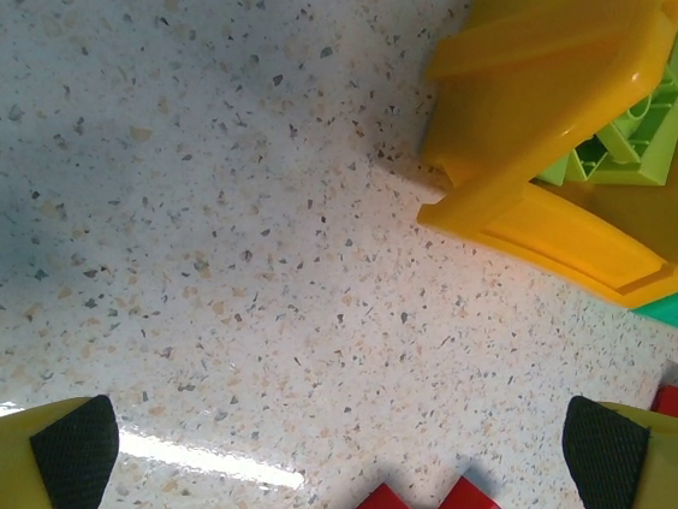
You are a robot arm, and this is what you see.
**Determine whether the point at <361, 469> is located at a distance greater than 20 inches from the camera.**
No.

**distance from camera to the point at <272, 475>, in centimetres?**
~16.1 centimetres.

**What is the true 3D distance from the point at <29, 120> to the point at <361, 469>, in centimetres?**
~15.8 centimetres.

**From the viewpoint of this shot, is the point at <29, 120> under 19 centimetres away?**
Yes.

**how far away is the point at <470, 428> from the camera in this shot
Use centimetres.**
~20.6 centimetres.

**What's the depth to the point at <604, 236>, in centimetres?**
~15.6 centimetres.

